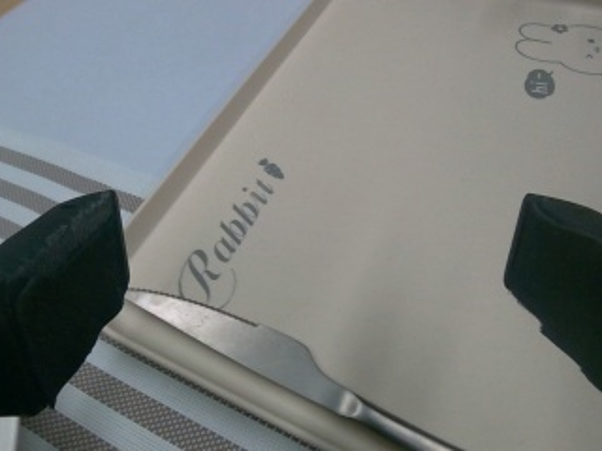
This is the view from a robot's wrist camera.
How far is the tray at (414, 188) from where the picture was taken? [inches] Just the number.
9.3
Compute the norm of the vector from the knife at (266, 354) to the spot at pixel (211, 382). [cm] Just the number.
2.6
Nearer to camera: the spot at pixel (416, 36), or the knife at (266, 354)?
knife at (266, 354)
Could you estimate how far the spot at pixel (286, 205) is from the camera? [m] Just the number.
0.233
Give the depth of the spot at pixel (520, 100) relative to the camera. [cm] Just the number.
27.8
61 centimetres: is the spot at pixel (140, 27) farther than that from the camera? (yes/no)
no
